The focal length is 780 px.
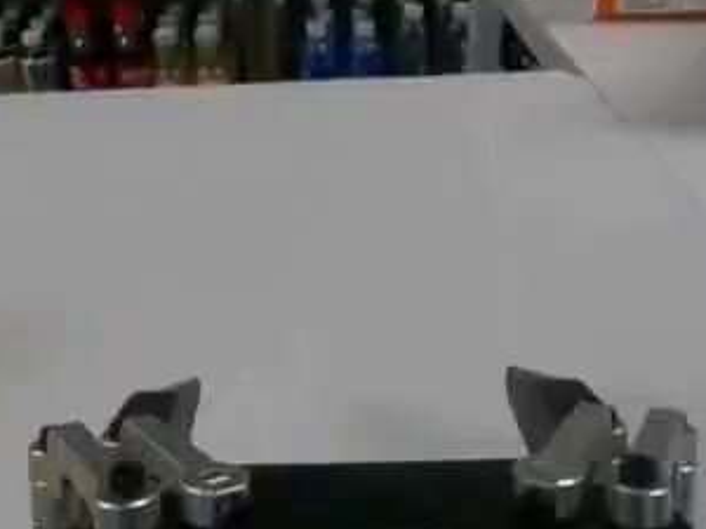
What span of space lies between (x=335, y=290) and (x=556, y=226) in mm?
126

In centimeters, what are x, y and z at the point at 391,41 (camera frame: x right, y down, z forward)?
(6.5, -38.0, 131.2)

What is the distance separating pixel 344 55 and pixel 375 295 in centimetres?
101.9

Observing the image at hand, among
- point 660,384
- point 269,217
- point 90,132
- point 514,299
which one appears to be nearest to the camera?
point 660,384

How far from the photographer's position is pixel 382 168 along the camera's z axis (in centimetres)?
45.9

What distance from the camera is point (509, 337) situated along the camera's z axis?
339mm

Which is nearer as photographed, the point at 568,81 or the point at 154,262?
the point at 154,262

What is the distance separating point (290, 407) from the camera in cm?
30.5

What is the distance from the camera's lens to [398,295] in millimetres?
362

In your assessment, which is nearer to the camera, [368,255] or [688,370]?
[688,370]

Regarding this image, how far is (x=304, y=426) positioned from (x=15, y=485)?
0.105 meters

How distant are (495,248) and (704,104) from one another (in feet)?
0.794

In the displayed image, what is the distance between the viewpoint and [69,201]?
1.411 feet

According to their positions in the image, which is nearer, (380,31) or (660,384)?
(660,384)

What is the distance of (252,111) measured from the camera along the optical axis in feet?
1.722

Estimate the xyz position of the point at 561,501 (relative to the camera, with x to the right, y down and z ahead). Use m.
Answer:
(0.034, 0.039, 0.130)

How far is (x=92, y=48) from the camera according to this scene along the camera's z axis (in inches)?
50.32

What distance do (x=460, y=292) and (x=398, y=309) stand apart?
3.1 centimetres

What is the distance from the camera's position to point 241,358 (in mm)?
328

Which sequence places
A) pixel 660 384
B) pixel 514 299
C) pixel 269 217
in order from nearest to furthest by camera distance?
pixel 660 384
pixel 514 299
pixel 269 217

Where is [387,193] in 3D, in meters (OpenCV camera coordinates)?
(0.019, -0.040, 0.436)

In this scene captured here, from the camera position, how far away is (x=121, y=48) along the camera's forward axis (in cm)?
127.8

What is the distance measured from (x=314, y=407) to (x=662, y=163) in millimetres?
279
